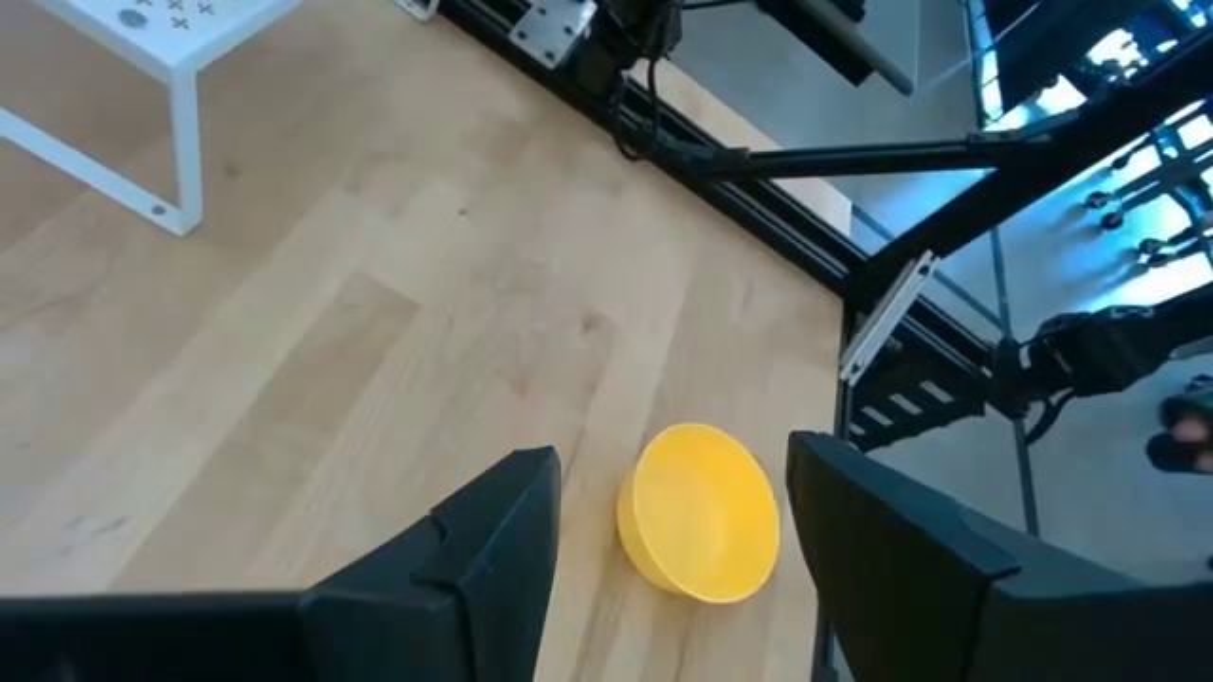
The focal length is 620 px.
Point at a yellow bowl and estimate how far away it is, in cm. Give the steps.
Pixel: (696, 512)
Edge pixels: (632, 474), (774, 558)
Apparent span = √((774 - 632)² + (558 - 474)²) = 165 px
Actual span ≈ 11.2 cm
Distance from the camera = focal length × actual span / apparent span = 620 × 11.2 / 165 = 42.1 cm
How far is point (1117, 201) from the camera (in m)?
3.852
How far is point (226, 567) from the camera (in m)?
0.303
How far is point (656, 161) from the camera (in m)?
0.616
